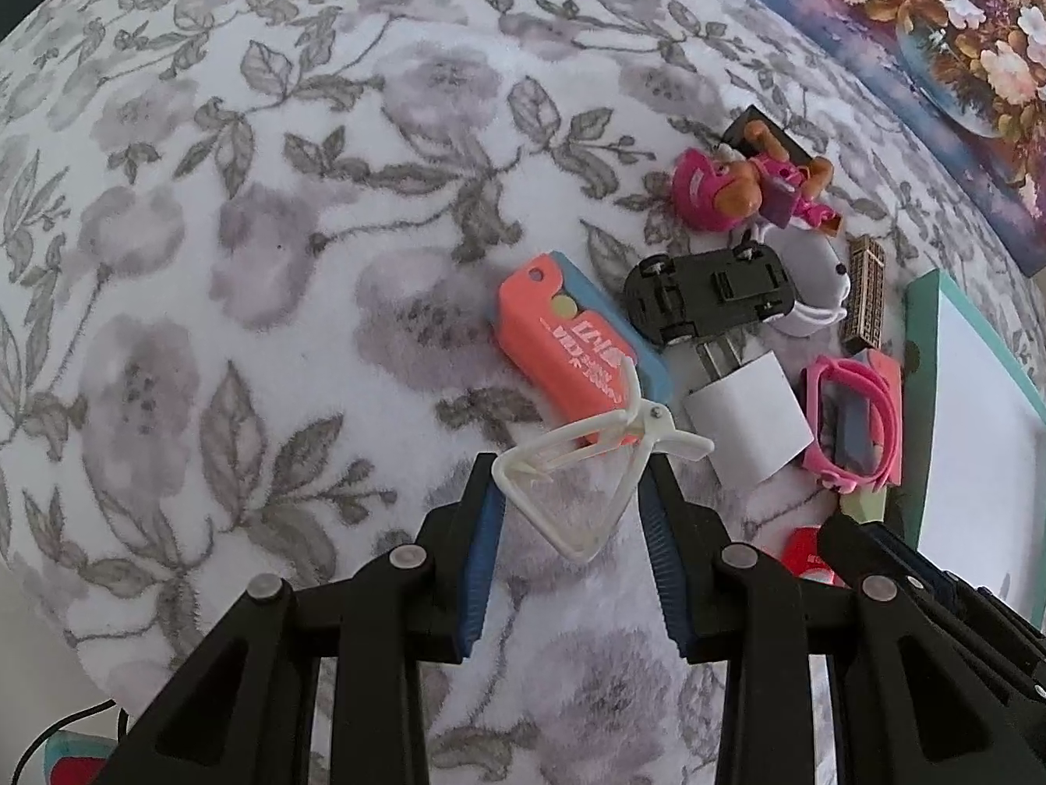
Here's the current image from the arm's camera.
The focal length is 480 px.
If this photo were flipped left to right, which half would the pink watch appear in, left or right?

Left.

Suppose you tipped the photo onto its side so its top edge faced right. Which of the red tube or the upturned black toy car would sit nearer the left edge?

The red tube.

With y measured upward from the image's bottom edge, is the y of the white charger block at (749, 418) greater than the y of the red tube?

Yes.

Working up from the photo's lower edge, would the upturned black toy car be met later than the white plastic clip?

Yes.

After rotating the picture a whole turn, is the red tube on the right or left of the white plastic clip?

Right.

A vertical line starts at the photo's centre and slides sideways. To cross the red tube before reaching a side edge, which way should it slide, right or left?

Right.

